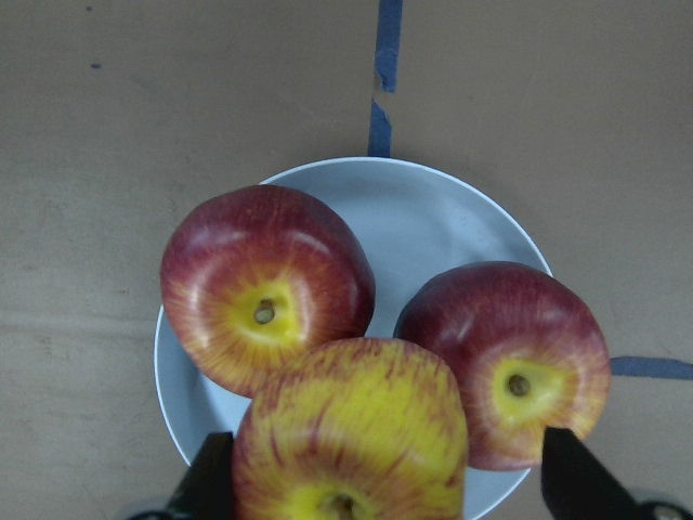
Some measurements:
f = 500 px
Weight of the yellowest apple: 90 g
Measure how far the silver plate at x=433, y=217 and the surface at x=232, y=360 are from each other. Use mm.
108 millimeters
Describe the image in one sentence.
Three red and yellow apples sit on or over a pale round plate on a brown surface marked with blue tape, with dark gripper fingers at the bottom edge.
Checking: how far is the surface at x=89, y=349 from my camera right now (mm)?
243 millimeters
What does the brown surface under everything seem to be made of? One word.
Cardboard
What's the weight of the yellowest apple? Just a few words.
90 g
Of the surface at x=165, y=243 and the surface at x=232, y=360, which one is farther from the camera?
the surface at x=165, y=243
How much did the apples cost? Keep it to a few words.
Can't tell from the photo.
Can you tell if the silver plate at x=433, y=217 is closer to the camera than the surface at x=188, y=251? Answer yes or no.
no
